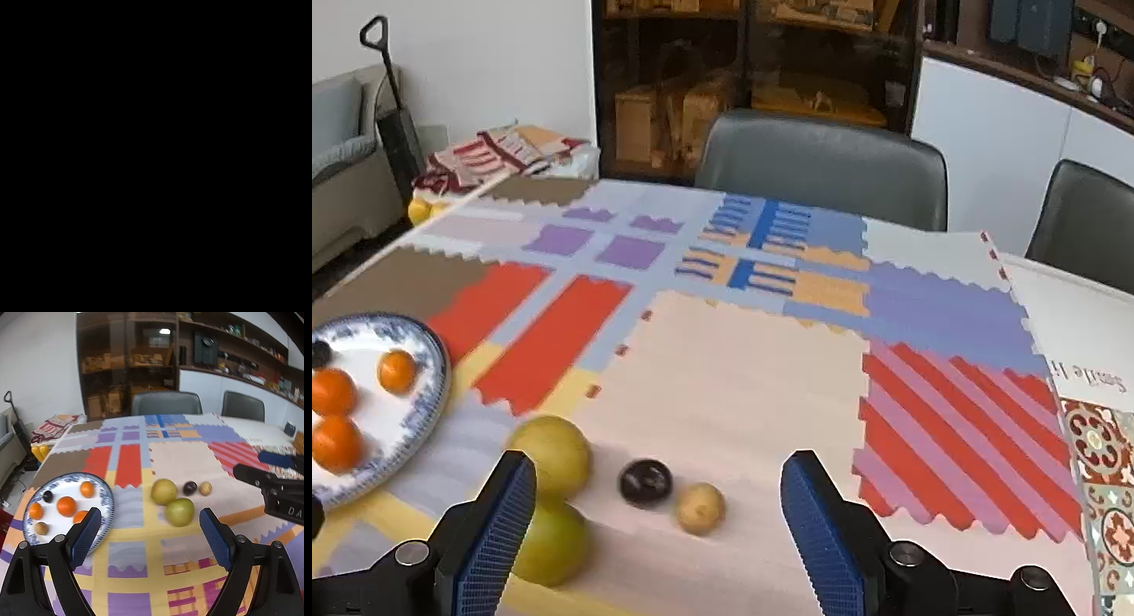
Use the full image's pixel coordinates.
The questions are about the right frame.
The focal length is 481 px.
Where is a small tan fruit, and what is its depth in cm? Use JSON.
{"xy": [701, 507], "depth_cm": 23.6}
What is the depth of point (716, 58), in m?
1.207
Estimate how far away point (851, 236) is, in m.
0.537
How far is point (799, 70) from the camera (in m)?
1.128
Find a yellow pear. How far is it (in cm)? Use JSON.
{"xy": [554, 456], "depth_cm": 24.3}
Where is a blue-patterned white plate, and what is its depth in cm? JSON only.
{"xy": [418, 410], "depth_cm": 30.5}
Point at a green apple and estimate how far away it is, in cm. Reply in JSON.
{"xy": [554, 544], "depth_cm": 20.4}
